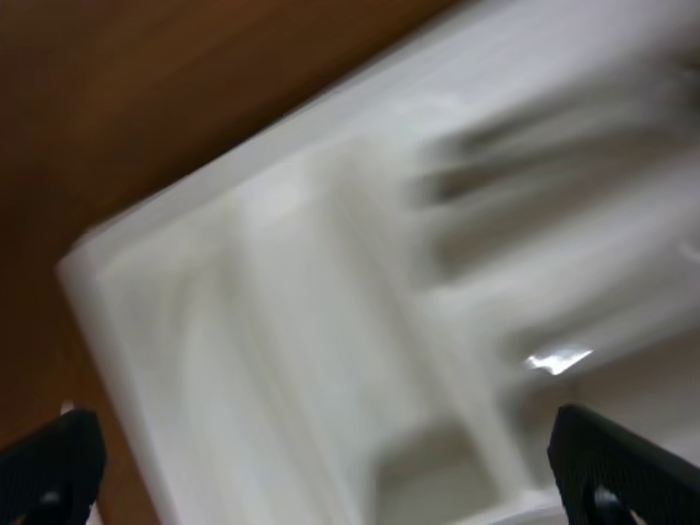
depth at the spot at pixel [25, 166] (m) = 0.35
the spot at pixel [258, 349] z distance from camera (m) = 0.30
depth to the spot at pixel [452, 201] (m) = 0.28
